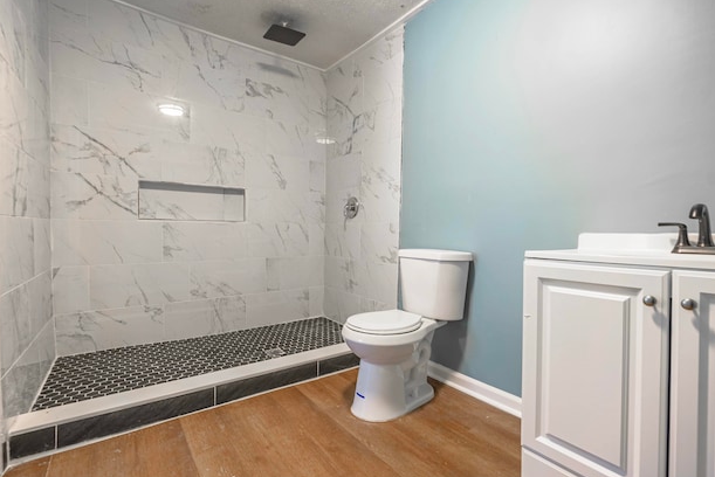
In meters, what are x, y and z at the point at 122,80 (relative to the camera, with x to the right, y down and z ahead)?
(-1.48, -1.00, 2.15)

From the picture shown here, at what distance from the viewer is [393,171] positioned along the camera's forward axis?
2.31 m

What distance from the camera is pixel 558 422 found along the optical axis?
104 centimetres

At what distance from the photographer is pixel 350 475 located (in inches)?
48.4

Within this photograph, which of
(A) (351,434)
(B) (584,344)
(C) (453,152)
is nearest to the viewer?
(B) (584,344)

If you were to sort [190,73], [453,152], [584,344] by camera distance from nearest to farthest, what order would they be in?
[584,344], [453,152], [190,73]

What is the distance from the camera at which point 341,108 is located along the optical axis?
2.81 m

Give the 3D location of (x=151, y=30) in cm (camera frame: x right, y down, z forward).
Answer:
(-135, -136, 223)

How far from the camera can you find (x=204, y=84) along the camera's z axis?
2426mm

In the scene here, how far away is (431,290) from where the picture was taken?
5.87 feet

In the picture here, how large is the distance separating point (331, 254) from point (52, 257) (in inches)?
71.7

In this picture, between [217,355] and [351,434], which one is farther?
[217,355]

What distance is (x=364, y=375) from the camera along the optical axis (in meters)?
1.62

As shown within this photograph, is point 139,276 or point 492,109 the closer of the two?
point 492,109

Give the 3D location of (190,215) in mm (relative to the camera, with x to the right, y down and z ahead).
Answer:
(-1190, -163, 2433)

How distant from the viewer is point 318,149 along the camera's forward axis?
2987 millimetres

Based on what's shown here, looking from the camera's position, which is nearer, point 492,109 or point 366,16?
point 492,109

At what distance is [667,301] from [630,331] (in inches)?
4.6

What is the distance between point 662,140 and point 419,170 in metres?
1.15

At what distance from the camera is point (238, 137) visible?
2.58 m

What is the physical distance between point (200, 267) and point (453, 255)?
5.82 feet

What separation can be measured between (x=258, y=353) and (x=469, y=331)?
127 cm

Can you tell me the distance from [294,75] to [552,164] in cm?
217
